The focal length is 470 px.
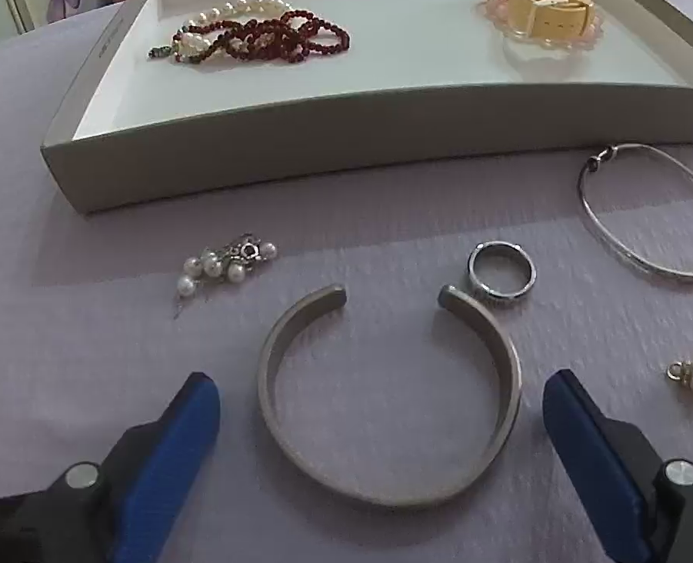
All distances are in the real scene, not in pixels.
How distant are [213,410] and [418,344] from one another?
2.28 inches

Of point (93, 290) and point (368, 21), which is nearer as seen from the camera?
point (93, 290)

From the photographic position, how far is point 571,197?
158 millimetres

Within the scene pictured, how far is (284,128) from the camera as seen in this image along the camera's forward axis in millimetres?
146

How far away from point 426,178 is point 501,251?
41 millimetres

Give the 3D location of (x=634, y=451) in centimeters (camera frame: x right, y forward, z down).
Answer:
(5.5, 7.5, 3.4)

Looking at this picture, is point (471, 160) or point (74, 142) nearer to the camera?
point (74, 142)

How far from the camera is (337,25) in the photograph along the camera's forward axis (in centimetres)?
22.7

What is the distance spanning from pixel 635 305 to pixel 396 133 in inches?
3.88

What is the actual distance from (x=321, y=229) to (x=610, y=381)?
102 millimetres

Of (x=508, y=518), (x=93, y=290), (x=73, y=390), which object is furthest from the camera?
(x=93, y=290)

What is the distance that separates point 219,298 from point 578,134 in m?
0.145

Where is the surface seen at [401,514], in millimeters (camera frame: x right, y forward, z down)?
(12, 104, 56)

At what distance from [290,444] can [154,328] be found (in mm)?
57

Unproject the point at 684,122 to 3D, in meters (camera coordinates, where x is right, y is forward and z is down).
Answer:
(0.148, 0.160, -0.069)

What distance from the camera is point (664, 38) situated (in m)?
0.217

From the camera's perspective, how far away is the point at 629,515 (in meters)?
0.064

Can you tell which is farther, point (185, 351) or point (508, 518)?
point (185, 351)

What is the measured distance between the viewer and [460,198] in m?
0.160

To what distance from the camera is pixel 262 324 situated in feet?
0.446

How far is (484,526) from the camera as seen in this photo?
100 millimetres

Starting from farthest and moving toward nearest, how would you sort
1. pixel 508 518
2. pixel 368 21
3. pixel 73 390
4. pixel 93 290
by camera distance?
pixel 368 21
pixel 93 290
pixel 73 390
pixel 508 518

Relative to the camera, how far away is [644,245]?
144 mm
